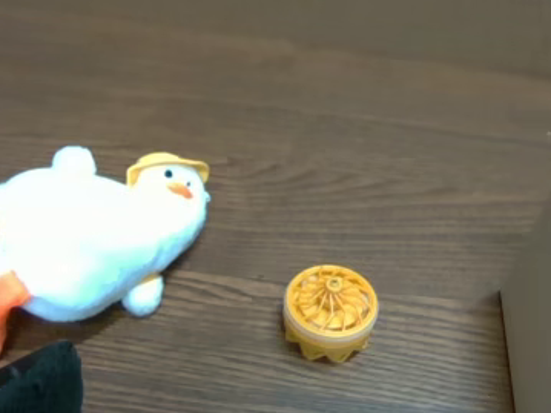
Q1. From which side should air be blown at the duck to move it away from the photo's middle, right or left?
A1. Right

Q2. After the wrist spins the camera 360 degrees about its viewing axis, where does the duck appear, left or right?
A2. Left

